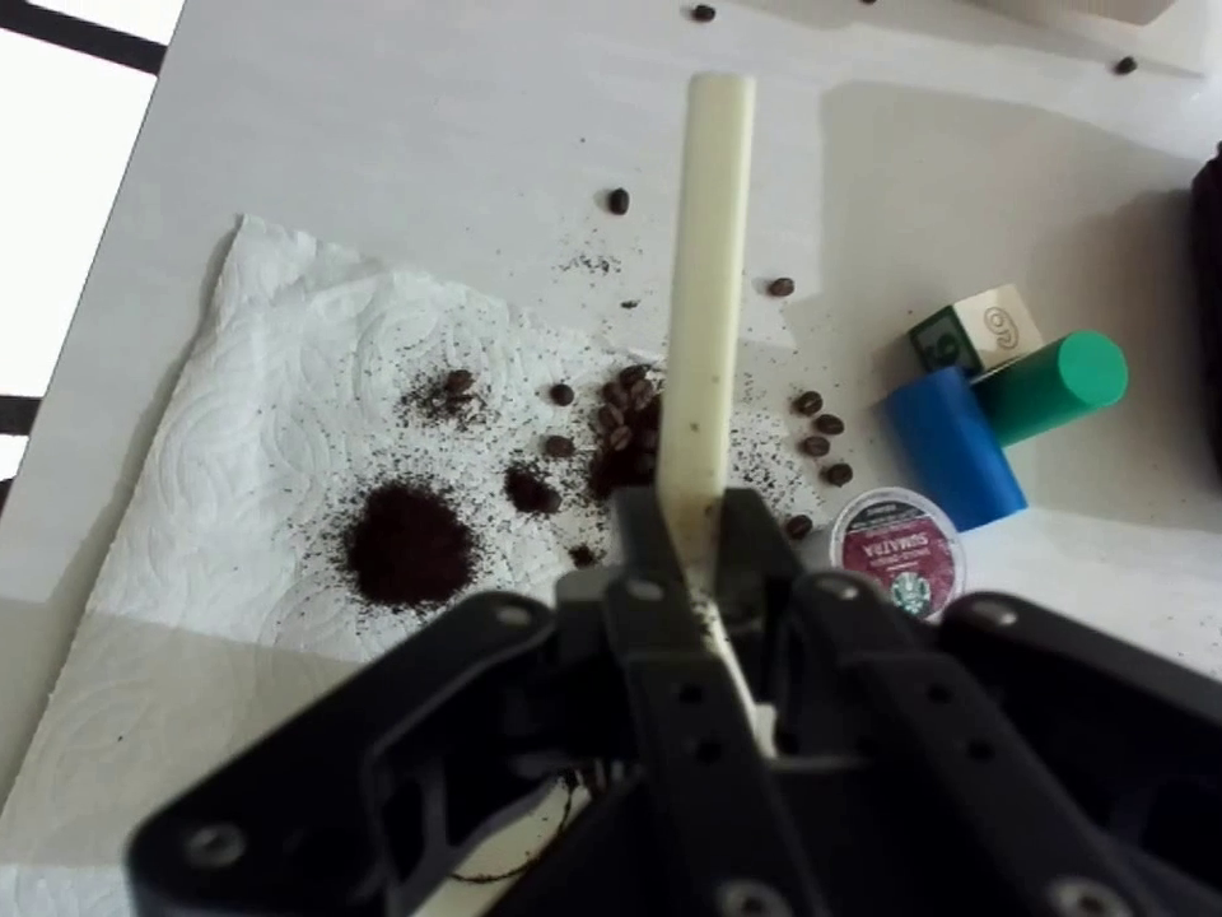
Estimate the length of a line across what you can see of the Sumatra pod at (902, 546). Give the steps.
True span ≈ 4.7 cm
Edges: (840, 509), (960, 581)
Span in pixels = √((960 − 840)² + (581 − 509)²) = 140 px
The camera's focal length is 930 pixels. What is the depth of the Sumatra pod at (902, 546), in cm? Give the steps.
Depth = focal length × true span ÷ span in pixels = 930 × 4.7 ÷ 140 = 31.2 cm
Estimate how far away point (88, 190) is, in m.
1.184
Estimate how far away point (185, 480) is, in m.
0.316
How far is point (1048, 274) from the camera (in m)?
0.408
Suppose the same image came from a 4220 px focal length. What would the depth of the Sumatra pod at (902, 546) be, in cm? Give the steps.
Depth = focal length × true span ÷ span in pixels = 4220 × 4.7 ÷ 140 = 141.7 cm
